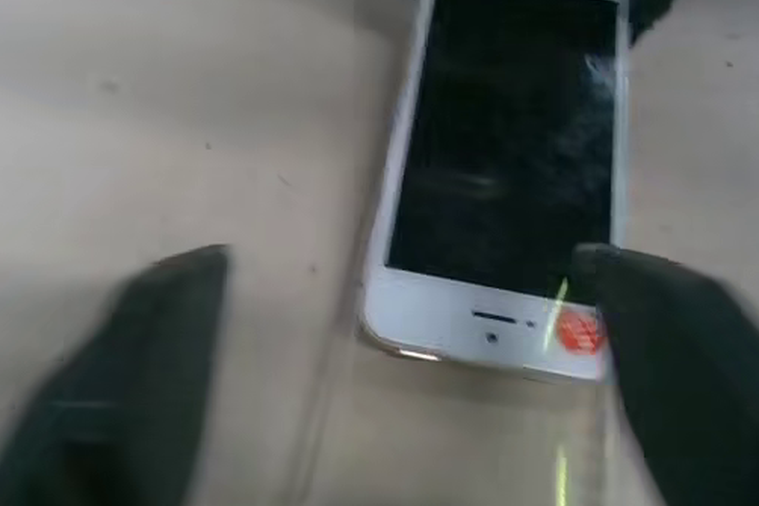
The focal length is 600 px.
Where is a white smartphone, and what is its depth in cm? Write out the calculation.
Pixel: (507, 165)
Edges: (391, 138), (624, 168)
Size in pixels = sqrt((624 - 391)^2 + (168 - 138)^2) = 235 px
Real size ≈ 5.3 cm
Depth = focal length * real size / size in pixels = 600 * 5.3 / 235 = 13.5 cm
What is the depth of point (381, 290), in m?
0.121
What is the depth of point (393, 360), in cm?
12.6
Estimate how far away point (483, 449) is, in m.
0.117
